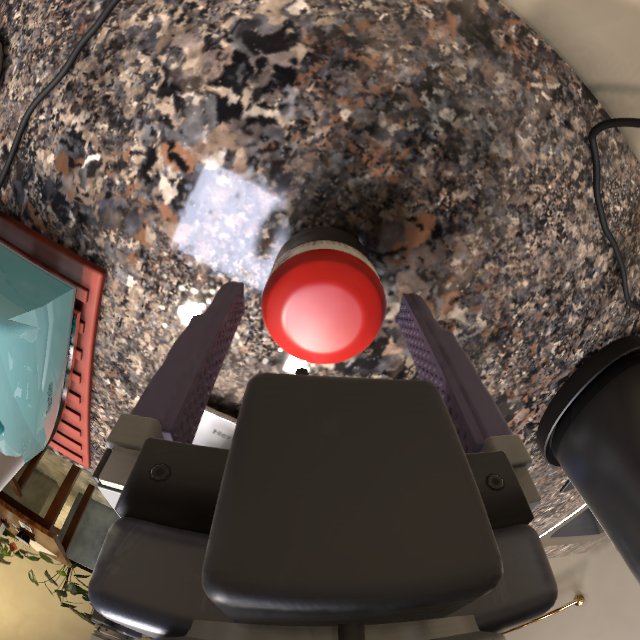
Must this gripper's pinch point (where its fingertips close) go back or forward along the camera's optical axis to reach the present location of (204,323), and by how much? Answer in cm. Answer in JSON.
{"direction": "back", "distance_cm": 4.6}

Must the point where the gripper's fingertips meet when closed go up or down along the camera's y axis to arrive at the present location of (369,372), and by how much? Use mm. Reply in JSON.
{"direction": "down", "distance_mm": 49}

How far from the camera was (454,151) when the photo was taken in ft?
0.547

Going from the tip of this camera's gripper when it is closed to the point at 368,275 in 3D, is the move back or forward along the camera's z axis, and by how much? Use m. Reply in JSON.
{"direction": "back", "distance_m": 0.022}

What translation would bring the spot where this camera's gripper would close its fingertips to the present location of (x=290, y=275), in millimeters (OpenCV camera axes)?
(-14, -10, -24)

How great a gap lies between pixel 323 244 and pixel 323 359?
57 mm

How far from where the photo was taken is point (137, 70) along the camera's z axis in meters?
0.138

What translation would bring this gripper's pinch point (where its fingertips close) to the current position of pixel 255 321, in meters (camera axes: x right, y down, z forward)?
(-0.046, 0.010, 0.055)

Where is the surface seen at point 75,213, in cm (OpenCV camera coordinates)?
(-17.4, -7.6, 18.0)

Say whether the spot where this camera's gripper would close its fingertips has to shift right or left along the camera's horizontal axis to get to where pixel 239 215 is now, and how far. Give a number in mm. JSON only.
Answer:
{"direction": "left", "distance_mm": 50}

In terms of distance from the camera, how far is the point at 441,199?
18.2cm

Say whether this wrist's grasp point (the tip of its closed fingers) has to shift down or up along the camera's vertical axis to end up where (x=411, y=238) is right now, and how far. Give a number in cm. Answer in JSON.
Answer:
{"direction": "up", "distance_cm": 4.1}

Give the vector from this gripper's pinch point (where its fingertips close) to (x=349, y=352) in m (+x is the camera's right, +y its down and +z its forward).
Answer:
(0.013, 0.026, -0.006)

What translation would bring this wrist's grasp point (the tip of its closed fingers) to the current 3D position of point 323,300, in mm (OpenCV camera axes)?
(0, 1, -22)

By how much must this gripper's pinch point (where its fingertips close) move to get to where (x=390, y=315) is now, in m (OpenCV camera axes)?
(0.047, 0.006, 0.053)

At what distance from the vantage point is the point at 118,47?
0.418 feet

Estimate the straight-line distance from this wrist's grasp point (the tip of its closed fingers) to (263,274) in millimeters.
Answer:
57

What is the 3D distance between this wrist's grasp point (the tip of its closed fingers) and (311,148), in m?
0.088

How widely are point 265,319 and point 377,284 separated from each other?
5.6 centimetres

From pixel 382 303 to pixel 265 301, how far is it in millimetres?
55
